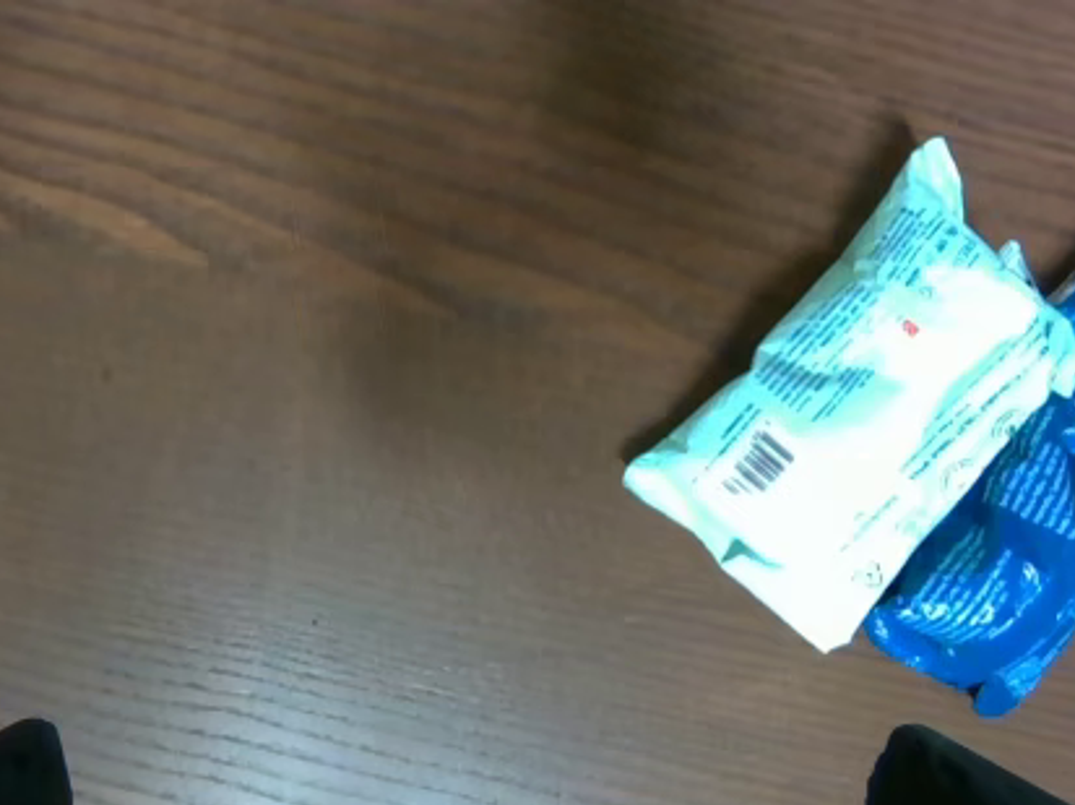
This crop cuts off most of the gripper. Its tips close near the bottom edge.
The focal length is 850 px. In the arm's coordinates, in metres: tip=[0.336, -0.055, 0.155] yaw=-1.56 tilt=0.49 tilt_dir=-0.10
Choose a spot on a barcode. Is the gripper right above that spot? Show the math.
Barcode: at (766, 457)
Going straight down, the gripper lands at: (429, 596)
Offset right in the image ≈ 0.094 m
Offset up in the image ≈ 0.043 m
Image right, in the arm's axes = (cos(yaw), sin(yaw)) = (cos(-1.56), sin(-1.56)) = (0.011, -1.000)
Image up, in the arm's axes = (-sin(yaw), cos(yaw)) = (1.000, 0.011)
Move = offset right × image right + offset up × image up = 0.094 × (0.011, -1.000) + 0.043 × (1.000, 0.011) = (0.044, -0.094) m
Target = tip + move = (0.336, -0.055) + (0.044, -0.094) = (0.380, -0.149) m
Distance to move = √(0.044² + (-0.094)²) = 0.104 m
Lined up (within 0.02 m)? 0.104 ≥ 0.02, so no
